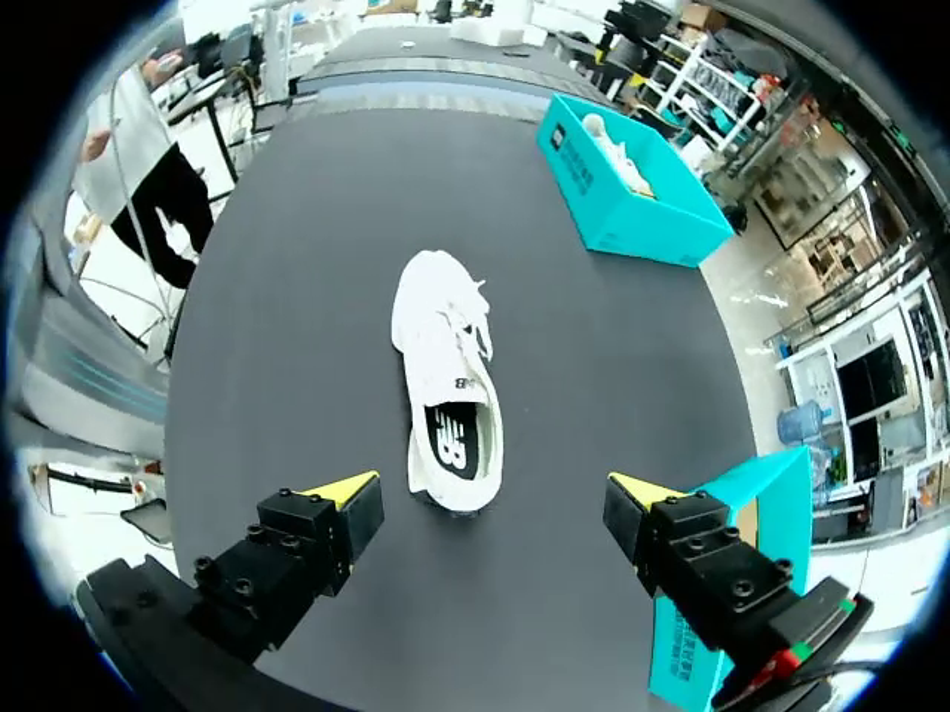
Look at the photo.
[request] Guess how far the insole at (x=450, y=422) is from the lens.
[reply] Around 12.0 in.
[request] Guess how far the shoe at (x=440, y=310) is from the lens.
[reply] Around 11.7 in.
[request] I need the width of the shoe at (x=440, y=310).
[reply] I'd put it at 2.8 in.
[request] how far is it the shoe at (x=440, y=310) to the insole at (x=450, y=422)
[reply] Roughly 4.3 in.
